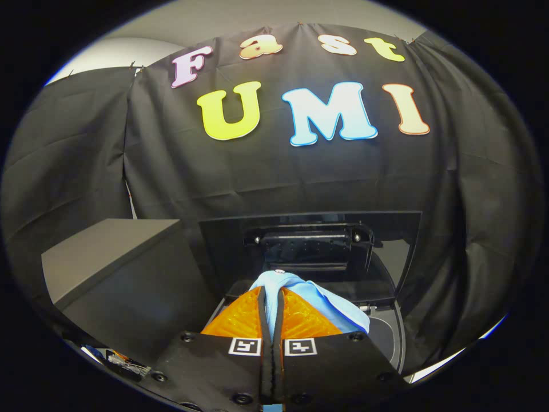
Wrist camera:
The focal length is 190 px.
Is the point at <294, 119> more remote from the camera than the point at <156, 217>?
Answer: Nope
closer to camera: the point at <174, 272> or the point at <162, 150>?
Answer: The point at <174, 272>
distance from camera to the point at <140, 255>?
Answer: ~0.236 m
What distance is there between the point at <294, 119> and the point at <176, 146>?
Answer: ~0.575 m
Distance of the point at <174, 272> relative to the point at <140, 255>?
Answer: ~0.093 m
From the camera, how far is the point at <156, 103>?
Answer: ~0.732 m
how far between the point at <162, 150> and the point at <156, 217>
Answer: ~0.403 m
